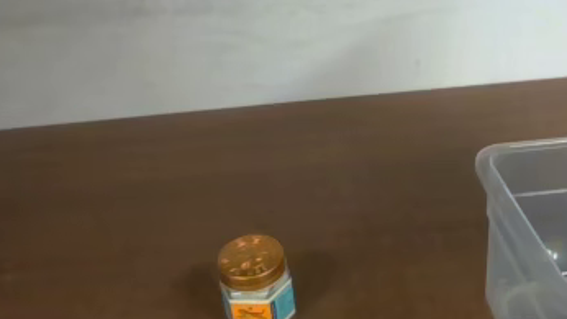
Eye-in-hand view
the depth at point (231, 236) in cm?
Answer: 41.0 cm.
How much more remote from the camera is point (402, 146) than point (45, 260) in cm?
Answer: 8.9 cm.
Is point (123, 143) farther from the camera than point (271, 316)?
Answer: Yep.
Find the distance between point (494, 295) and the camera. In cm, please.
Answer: 30.0 cm.
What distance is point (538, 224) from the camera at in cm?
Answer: 30.3 cm.
